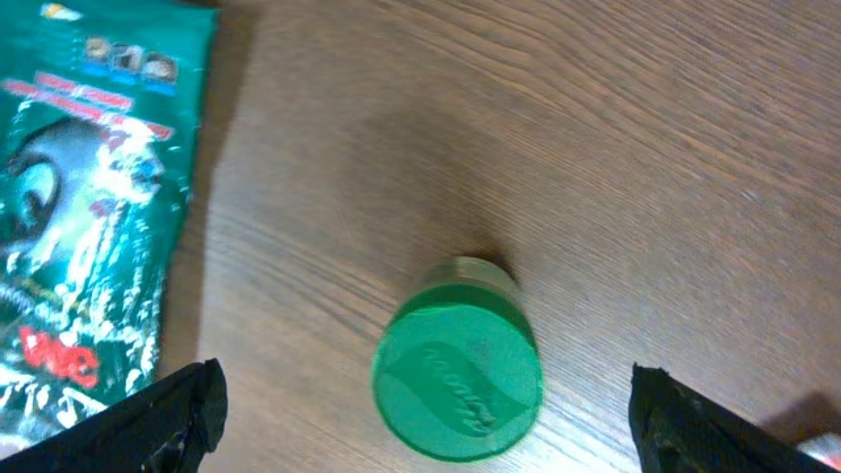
Counting items across the picture from one side, which side, left or right, should you count from for the green-lidded jar near (456, 361) to be counted before the green packet near (103, 59)? Answer in JSON.
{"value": "right"}
Counting the green-lidded jar near (456, 361) and the green packet near (103, 59), how many lie further left in the image than the green packet near (103, 59): one or none? Answer in JSON.
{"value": "none"}
